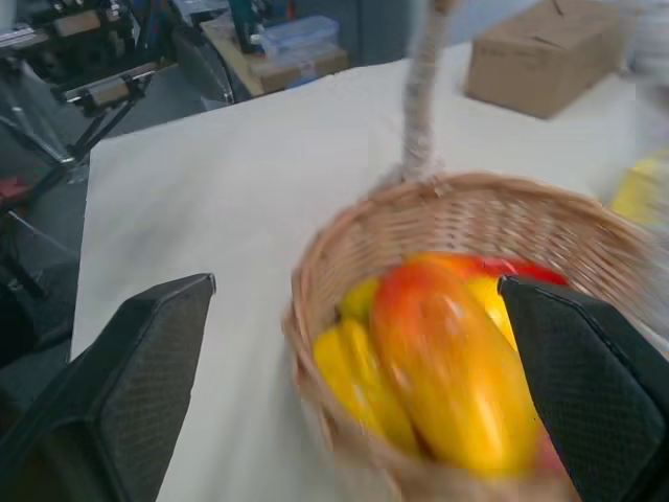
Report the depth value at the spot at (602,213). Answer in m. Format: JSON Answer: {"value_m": 0.246}
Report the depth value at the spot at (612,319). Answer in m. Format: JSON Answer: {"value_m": 0.070}
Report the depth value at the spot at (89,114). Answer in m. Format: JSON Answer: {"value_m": 0.228}
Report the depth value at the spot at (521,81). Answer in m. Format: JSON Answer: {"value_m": 0.520}
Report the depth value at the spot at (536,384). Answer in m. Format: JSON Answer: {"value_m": 0.087}
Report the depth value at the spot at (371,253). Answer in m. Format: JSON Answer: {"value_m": 0.265}
